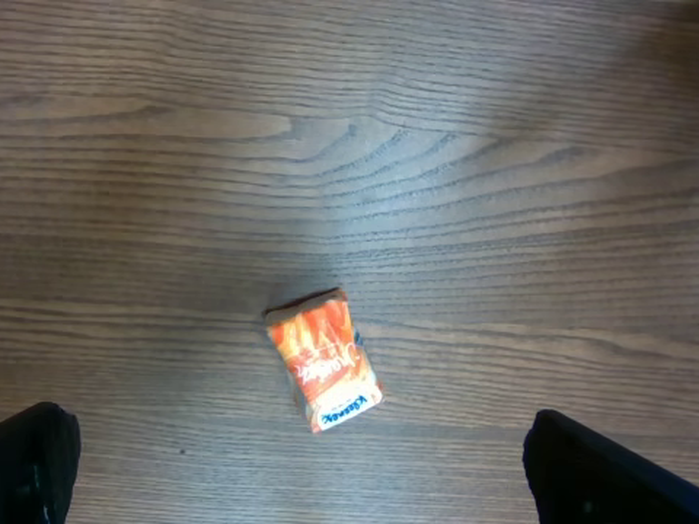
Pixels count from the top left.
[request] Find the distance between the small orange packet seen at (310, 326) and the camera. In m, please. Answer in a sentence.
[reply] The range from the camera to the small orange packet seen at (310, 326) is 0.275 m.
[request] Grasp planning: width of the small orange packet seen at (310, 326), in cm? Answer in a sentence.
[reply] The small orange packet seen at (310, 326) has a width of 4.4 cm.
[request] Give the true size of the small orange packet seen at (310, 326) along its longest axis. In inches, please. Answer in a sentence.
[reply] Lengthwise, the small orange packet seen at (310, 326) comes in at around 3.0 in.
